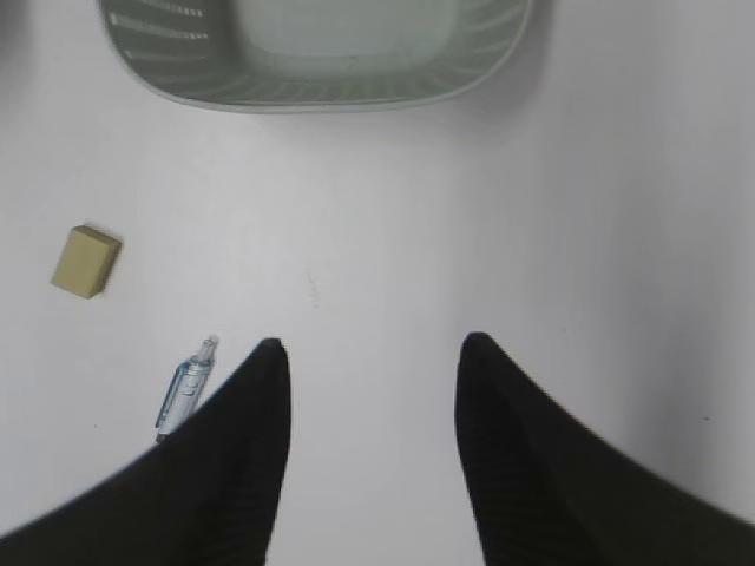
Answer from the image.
- My fingers vs the white pen: how far apart, left to right (inches)?
- 3.7 in to the left.
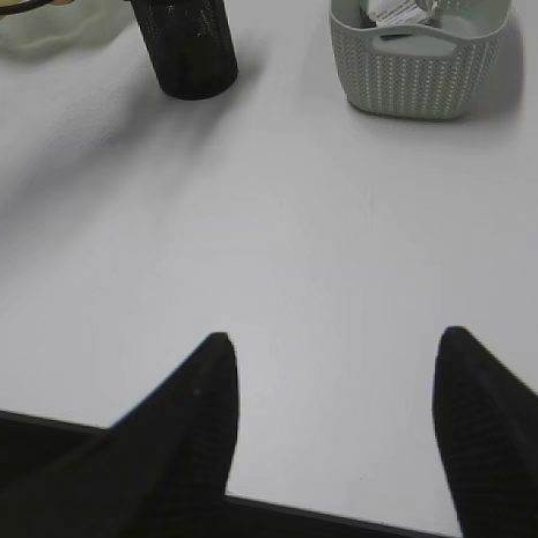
- My fingers vs the basket at pixel (422, 72): how far apart, left to right (inches)?
- 3.0 in to the right.
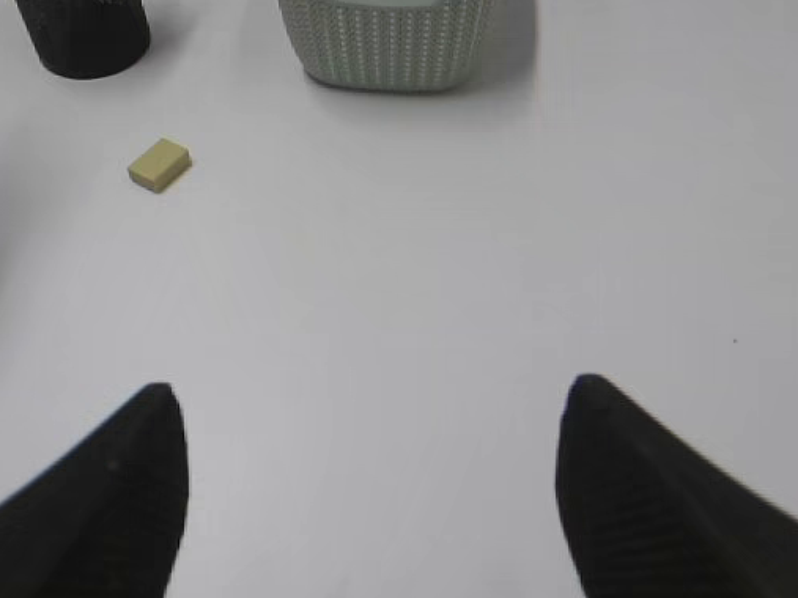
- My fingers vs the basket at pixel (397, 29): how far apart, left to right (inches)?
- 0.8 in to the right.
